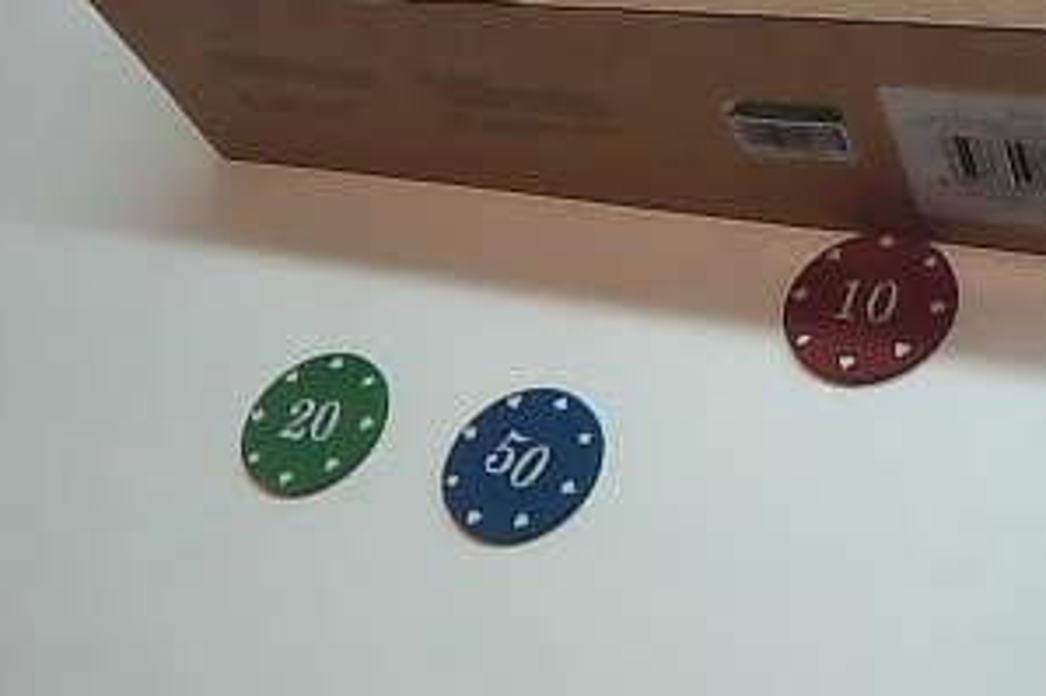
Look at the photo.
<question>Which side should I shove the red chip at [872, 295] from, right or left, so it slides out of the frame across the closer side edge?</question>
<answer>Left.</answer>
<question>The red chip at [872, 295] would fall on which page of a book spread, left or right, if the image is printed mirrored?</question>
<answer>Left.</answer>
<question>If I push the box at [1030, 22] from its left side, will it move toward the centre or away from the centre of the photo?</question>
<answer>Away from the centre.</answer>
